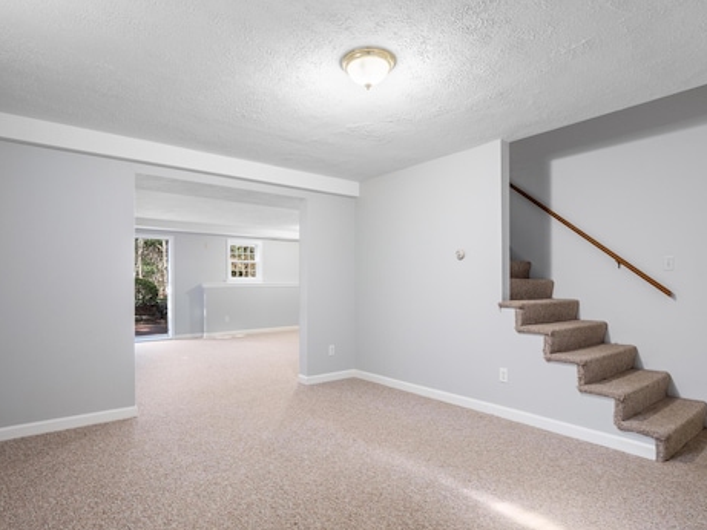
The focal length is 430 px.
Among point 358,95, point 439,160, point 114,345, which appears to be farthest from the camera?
point 439,160

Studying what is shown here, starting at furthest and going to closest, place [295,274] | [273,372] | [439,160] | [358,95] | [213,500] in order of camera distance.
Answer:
[295,274] → [273,372] → [439,160] → [358,95] → [213,500]

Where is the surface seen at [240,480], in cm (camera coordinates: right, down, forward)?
(-66, 124, 239)

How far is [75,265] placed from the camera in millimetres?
3320

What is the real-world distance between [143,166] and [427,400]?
337cm

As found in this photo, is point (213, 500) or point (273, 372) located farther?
point (273, 372)

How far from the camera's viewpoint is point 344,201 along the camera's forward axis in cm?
515

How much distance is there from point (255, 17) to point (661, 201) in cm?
341

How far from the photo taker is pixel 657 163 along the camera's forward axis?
3.60 meters

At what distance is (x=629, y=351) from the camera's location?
3.54 metres

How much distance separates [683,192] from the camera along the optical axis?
3448 millimetres

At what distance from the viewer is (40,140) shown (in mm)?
3139

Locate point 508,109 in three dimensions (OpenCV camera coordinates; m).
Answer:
(1.08, -1.08, 3.05)

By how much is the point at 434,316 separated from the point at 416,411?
3.12ft

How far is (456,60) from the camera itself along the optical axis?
93.2 inches

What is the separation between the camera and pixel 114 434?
311cm

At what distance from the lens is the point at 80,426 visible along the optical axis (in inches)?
128

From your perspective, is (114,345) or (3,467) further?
(114,345)

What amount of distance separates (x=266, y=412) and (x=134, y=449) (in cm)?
112

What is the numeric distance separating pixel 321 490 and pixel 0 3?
275 centimetres

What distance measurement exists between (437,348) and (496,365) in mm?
648

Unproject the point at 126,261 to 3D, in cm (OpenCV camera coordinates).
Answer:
(-192, -3, 354)

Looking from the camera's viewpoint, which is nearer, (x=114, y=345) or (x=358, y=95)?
(x=358, y=95)
